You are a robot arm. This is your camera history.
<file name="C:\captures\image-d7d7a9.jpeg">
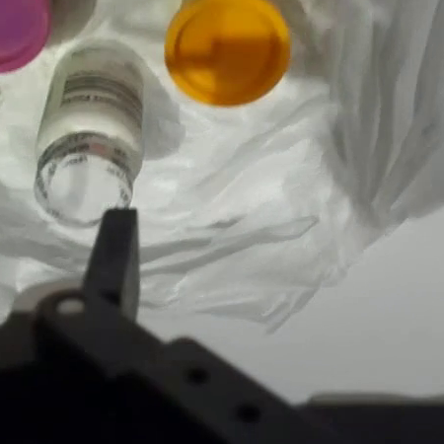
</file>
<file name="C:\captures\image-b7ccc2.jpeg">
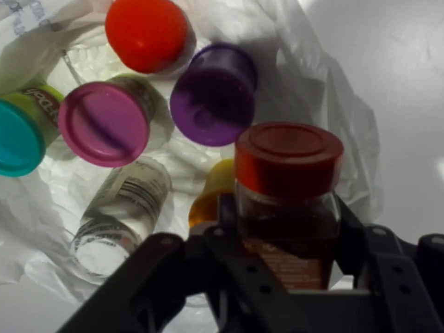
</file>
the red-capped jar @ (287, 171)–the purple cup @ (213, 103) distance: 6.8 cm
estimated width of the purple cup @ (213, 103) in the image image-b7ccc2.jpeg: 4.3 cm
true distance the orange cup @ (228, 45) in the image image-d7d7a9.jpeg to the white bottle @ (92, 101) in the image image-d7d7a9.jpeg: 6.1 cm
